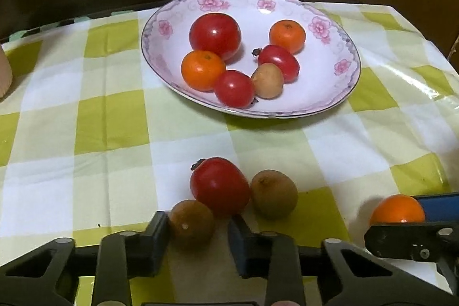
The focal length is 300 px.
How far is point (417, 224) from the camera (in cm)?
10.9
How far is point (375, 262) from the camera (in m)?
0.075
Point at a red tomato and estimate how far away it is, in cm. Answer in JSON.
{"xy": [217, 184], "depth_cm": 16.1}
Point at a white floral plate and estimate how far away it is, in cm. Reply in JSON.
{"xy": [329, 59], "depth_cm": 24.1}
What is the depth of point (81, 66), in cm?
25.6
